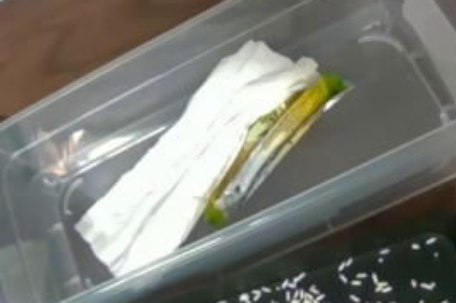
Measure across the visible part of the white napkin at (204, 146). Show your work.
Actual span ~ 19.6 cm
Edge pixels: (103, 262), (284, 57)
Apparent span = sqrt((284 - 103)**2 + (262 - 57)**2) = 273 px
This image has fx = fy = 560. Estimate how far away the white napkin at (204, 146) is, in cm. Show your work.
Depth = focal length * actual span / apparent span = 560 * 19.6 / 273 = 40.2 cm
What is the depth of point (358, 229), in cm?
37.8
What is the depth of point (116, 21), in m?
0.483
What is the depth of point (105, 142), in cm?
44.0
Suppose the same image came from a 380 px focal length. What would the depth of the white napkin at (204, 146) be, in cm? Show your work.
Depth = focal length * actual span / apparent span = 380 * 19.6 / 273 = 27.3 cm
